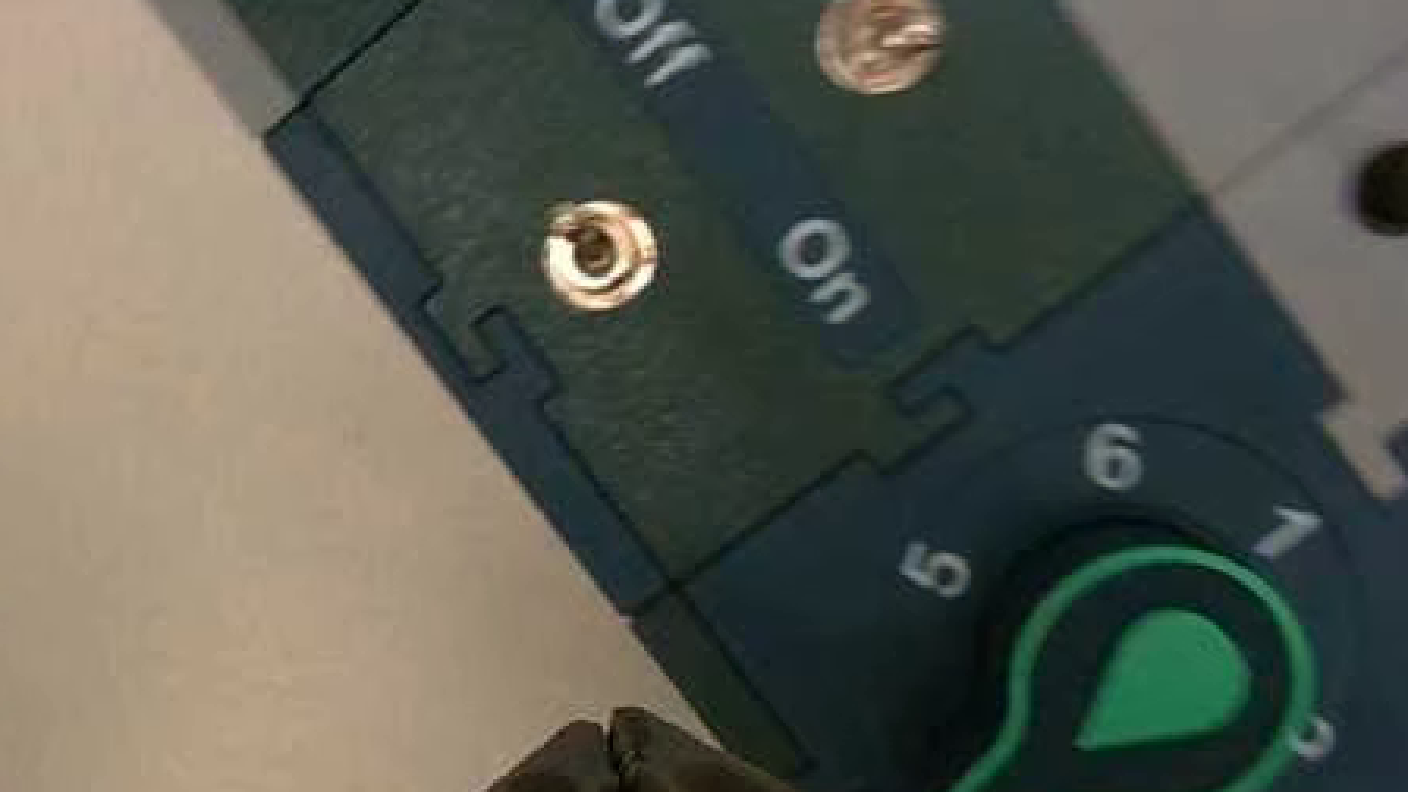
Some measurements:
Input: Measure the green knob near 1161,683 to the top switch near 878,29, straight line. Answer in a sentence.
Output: I get 10.5 cm.
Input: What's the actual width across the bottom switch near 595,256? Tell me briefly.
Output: Somewhere near 1.8 cm.
